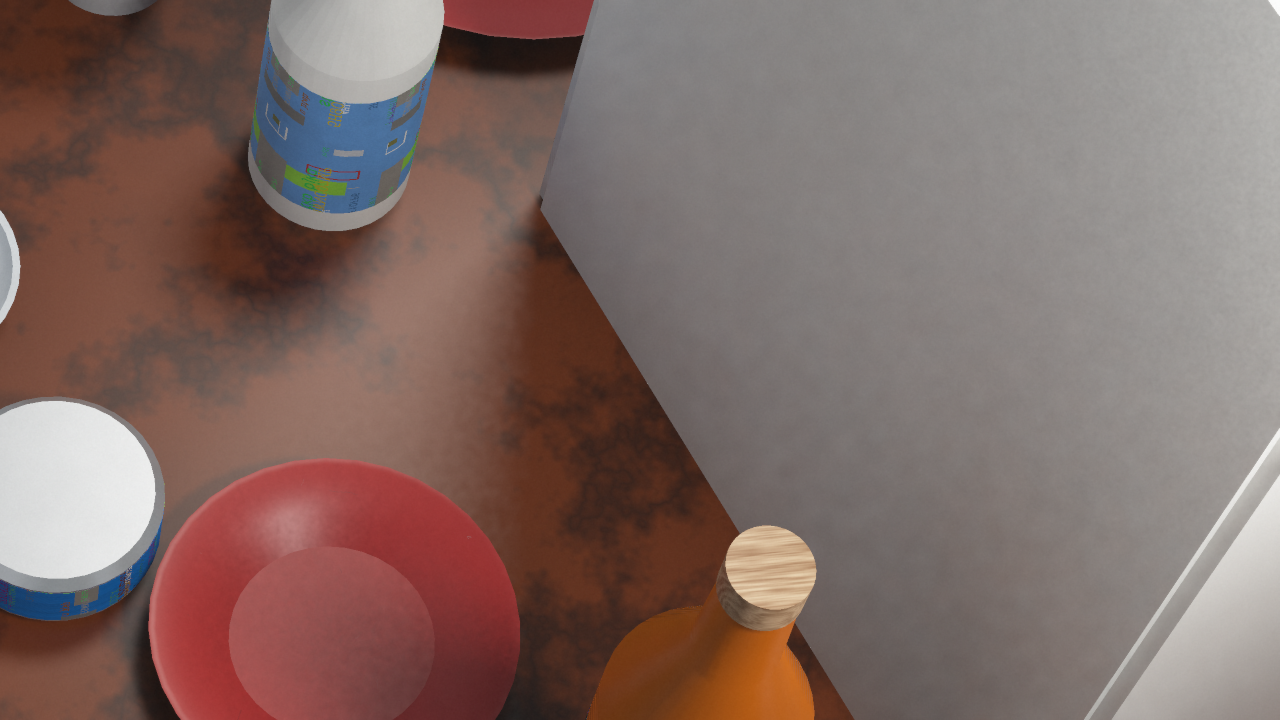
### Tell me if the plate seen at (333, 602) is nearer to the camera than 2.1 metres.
yes

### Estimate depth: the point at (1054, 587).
~1.41 metres

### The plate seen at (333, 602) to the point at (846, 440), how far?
~0.23 metres

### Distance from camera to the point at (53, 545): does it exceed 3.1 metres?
no

